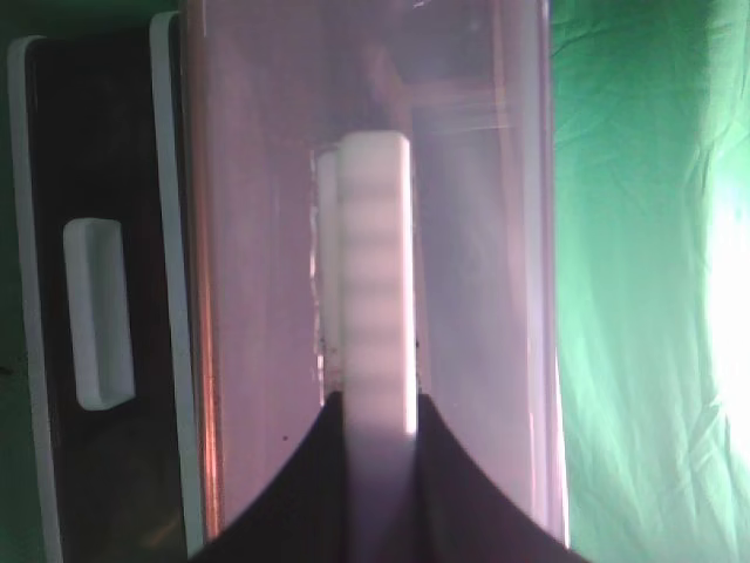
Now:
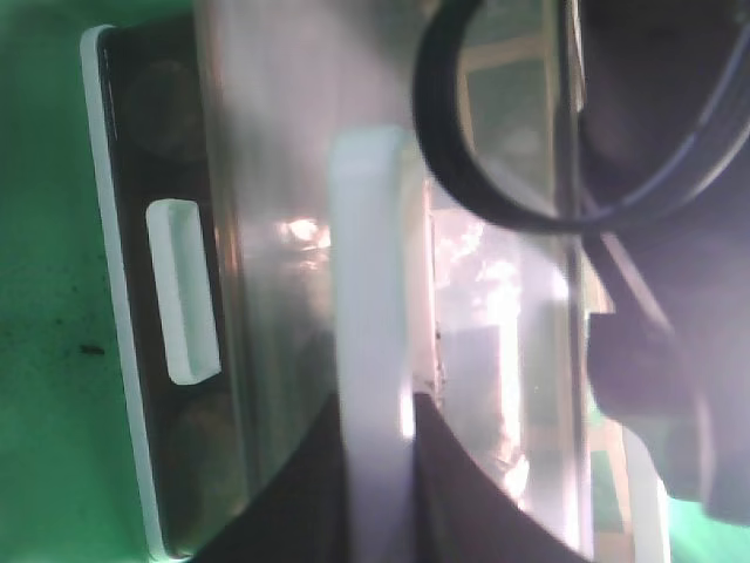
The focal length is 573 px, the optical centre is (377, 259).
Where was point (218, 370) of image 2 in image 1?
[132, 395]
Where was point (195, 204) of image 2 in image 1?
[118, 224]
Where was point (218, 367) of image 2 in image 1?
[132, 392]
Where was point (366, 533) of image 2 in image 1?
moved
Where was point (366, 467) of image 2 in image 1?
moved
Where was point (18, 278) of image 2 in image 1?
out of view
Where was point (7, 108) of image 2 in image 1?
out of view
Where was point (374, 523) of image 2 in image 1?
moved
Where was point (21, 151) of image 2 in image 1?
out of view
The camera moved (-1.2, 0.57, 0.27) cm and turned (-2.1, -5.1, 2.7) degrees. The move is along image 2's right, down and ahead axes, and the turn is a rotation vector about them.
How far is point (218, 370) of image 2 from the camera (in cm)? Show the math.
In image 1: (132, 395)
Lens distortion: small
Without the rotation = (132, 395) rotated by (2.1, 5.1, -2.7) degrees = (198, 379)
Shift in x = 198 - 218 = -20 px
Pixels from centre = 198 - 377 = -179 px
Depth = (focal length * move right - pixels from centre * move ahead) / shift = (573 * (-1.2) - (-179) * 0.27) / (-20) = (-687.6 - (-48.33)) / (-20) = -639.27 / (-20) = 32.0 cm
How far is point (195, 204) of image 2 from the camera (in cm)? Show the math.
In image 1: (118, 224)
Lens distortion: small
Without the rotation = (118, 224) rotated by (2.1, 5.1, -2.7) degrees = (175, 215)
Shift in x = 175 - 195 = -20 px
Pixels from centre = 175 - 377 = -202 px
Depth = (focal length * move right - pixels from centre * move ahead) / shift = (573 * (-1.2) - (-202) * 0.27) / (-20) = (-687.6 - (-54.54)) / (-20) = -633.06 / (-20) = 31.7 cm
